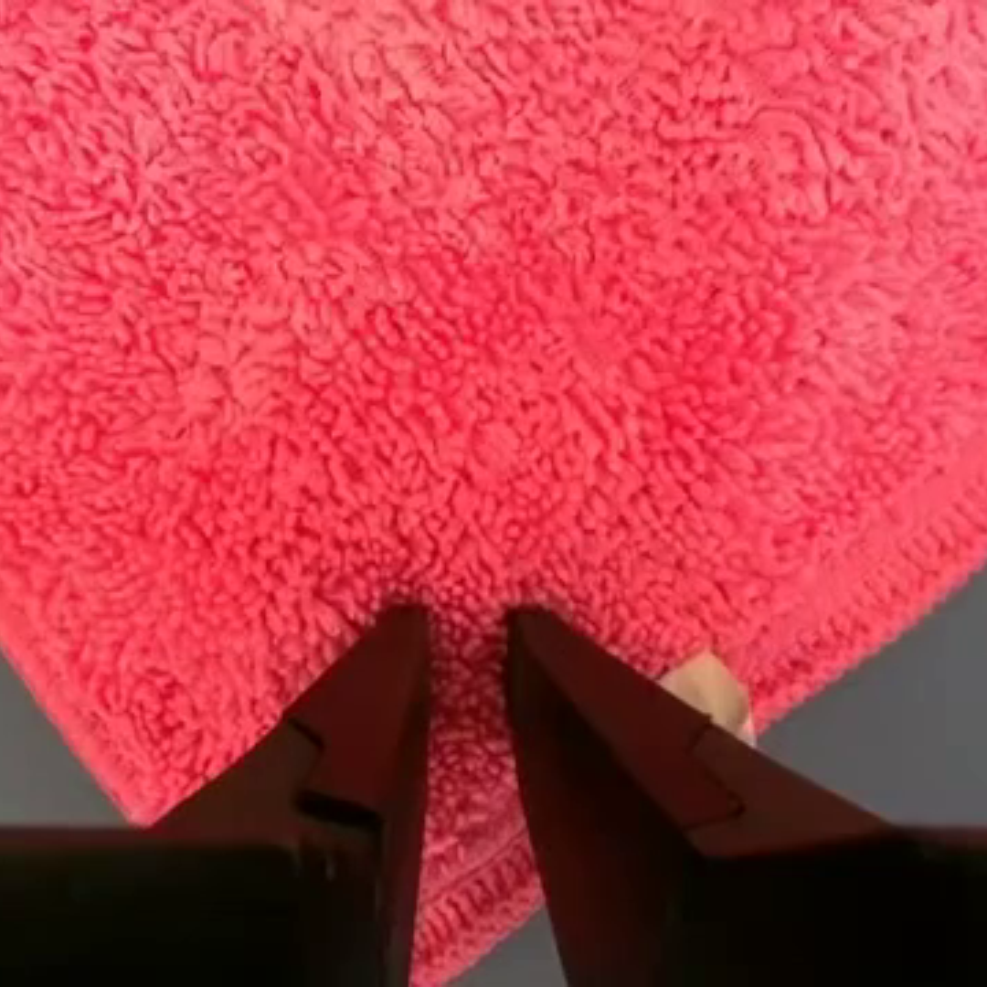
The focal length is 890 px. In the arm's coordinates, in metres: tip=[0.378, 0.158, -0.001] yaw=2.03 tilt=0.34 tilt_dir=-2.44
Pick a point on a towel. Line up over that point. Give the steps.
Towel: at (634, 313)
Spot straight below the gripper: (466, 648)
Error right in the picture ≈ 0.018 m
Error up in the picture ≈ 0.039 m
Picture right, in the arm's axes = (cos(yaw), sin(yaw)) = (cos(2.03), sin(2.03)) = (-0.443, 0.896)
Picture up, in the arm's axes = (-sin(yaw), cos(yaw)) = (-0.896, -0.443)
Move = error right · picture right + error up · picture up = 0.018 · (-0.443, 0.896) + 0.039 · (-0.896, -0.443) = (-0.043, -0.001) m
Goal = tip + move = (0.378, 0.158) + (-0.043, -0.001) = (0.335, 0.157) m
Distance to move = √((-0.043)² + (-0.001)²) = 0.043 m
Lined up before moving (within 0.02 m)? 0.043 ≥ 0.02, so no
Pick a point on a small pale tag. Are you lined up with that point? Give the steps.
Small pale tag: at (708, 673)
Spot straight below the gripper: (466, 648)
Error right in the picture ≈ 0.027 m
Error up in the picture ≈ 0.000 m
Picture right, in the arm's axes = (cos(yaw), sin(yaw)) = (cos(2.03), sin(2.03)) = (-0.443, 0.896)
Picture up, in the arm's axes = (-sin(yaw), cos(yaw)) = (-0.896, -0.443)
Move = error right · picture right + error up · picture up = 0.027 · (-0.443, 0.896) + 0.000 · (-0.896, -0.443) = (-0.012, 0.024) m
Goal = tip + move = (0.378, 0.158) + (-0.012, 0.024) = (0.366, 0.182) m
Distance to move = √((-0.012)² + 0.024²) = 0.027 m
Lined up (within 0.02 m)? 0.027 ≥ 0.02, so no
